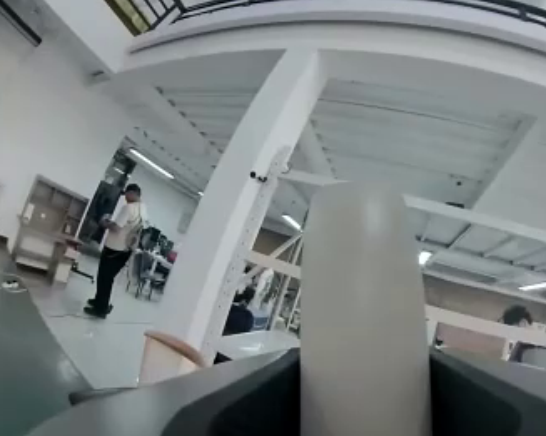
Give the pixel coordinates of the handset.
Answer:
(364, 376)

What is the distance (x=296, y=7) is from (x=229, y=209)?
57.20 inches

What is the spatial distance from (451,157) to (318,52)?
1.62 m

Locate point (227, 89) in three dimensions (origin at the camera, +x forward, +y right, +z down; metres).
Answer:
(2.616, -0.523, -1.328)

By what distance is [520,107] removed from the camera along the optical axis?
904 millimetres

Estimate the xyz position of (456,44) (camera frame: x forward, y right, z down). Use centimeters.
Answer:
(98.9, 92.0, -100.6)

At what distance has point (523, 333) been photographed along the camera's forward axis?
0.56 m

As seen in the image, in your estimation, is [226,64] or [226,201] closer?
[226,201]

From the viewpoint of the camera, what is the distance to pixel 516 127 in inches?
49.23

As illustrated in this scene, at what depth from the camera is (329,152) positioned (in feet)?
9.71

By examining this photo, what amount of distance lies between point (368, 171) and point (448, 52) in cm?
202.3

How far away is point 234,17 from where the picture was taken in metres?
1.75

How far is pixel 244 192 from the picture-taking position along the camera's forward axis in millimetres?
1191

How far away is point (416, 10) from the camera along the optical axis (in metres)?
1.07

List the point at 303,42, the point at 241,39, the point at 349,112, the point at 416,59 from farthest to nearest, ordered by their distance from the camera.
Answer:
the point at 349,112
the point at 241,39
the point at 303,42
the point at 416,59

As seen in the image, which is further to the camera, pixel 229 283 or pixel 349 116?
pixel 349 116

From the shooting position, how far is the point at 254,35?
65.83 inches

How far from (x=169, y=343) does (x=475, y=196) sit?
9.701 feet
